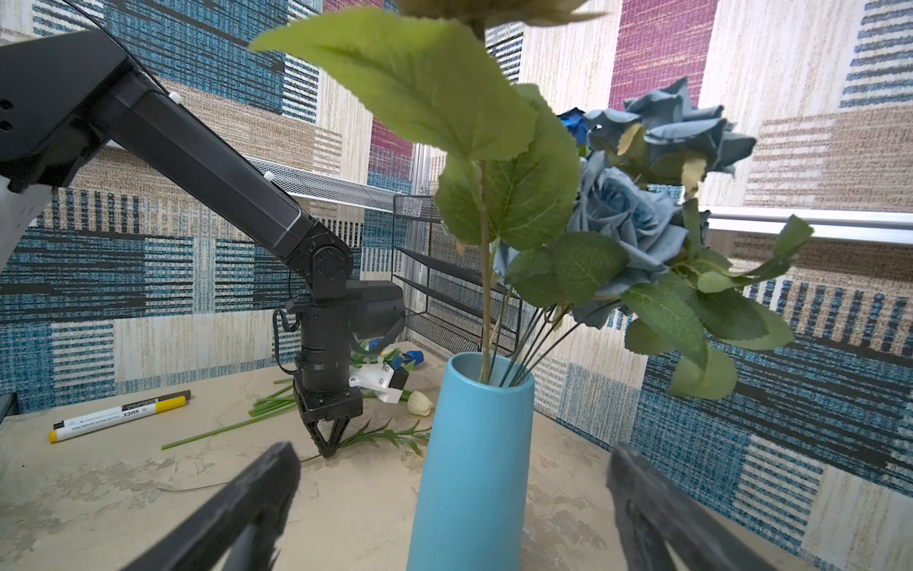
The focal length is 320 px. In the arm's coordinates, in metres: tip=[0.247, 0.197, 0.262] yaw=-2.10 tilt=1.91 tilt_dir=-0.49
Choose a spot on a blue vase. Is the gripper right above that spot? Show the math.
Blue vase: pixel (467, 524)
Spot straight below the gripper: below the image
Offset right in the image ≈ 0.031 m
Offset up in the image ≈ 0.122 m
Image right, in the arm's axes = (cos(yaw), sin(yaw)) = (cos(-2.10), sin(-2.10)) = (-0.505, -0.863)
Image up, in the arm's axes = (-sin(yaw), cos(yaw)) = (0.863, -0.505)
Move = offset right * image right + offset up * image up = 0.031 * (-0.505, -0.863) + 0.122 * (0.863, -0.505) = (0.090, -0.088) m
Goal = tip + move = (0.247, 0.197) + (0.090, -0.088) = (0.337, 0.109) m
Length of the move = sqrt(0.090^2 + (-0.088)^2) = 0.126 m
Lined up (within 0.02 m)? 0.126 >= 0.02, so no
